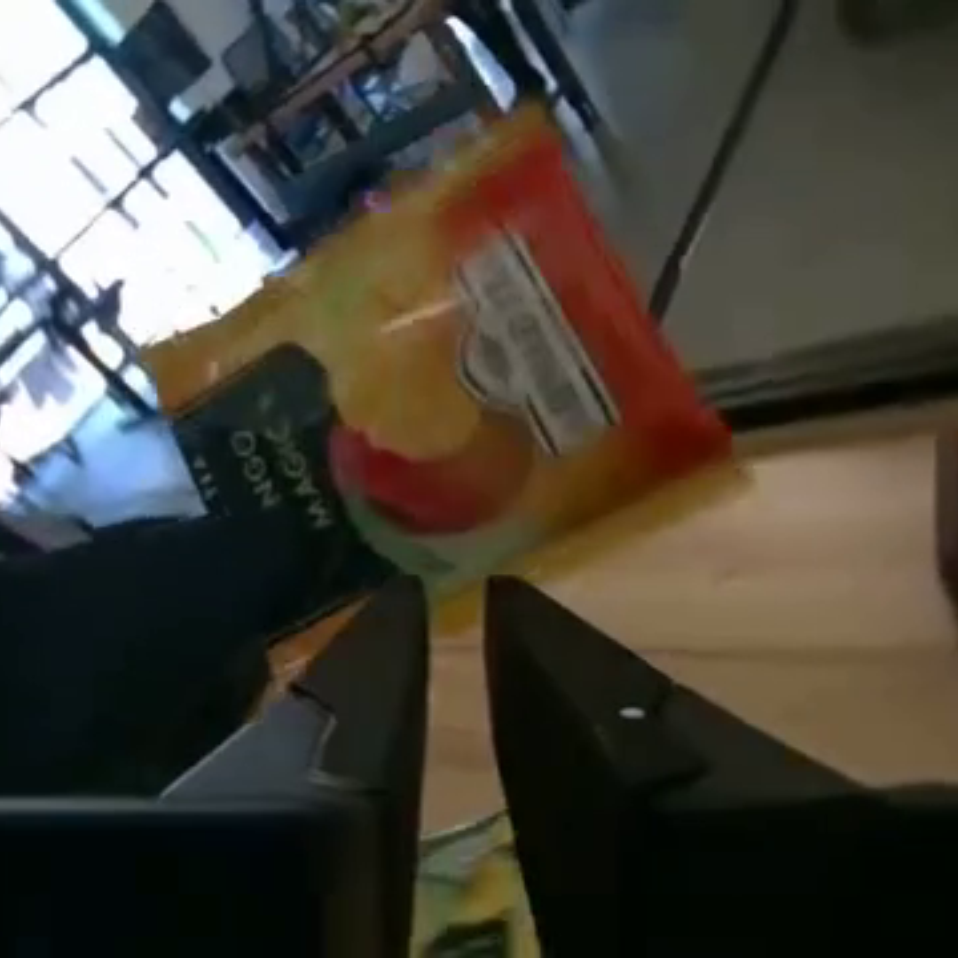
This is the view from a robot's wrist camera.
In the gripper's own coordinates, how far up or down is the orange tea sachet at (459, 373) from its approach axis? Up 1.0 inches
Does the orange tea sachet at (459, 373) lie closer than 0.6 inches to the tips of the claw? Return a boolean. False
